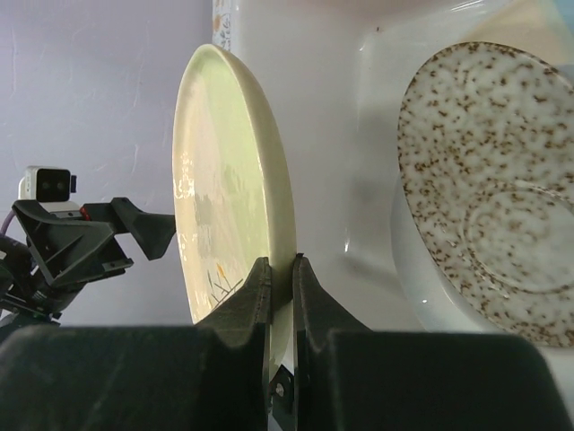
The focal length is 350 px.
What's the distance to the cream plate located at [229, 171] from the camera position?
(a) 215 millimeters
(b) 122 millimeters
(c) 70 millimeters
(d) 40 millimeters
a
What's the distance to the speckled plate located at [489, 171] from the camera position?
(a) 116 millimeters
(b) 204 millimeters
b
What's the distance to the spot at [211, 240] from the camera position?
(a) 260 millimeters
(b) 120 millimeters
a
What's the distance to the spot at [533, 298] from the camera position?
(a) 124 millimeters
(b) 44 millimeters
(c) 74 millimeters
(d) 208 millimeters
d
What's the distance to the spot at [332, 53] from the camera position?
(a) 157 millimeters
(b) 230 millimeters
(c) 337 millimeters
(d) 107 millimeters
c
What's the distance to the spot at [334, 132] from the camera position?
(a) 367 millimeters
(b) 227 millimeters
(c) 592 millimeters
a
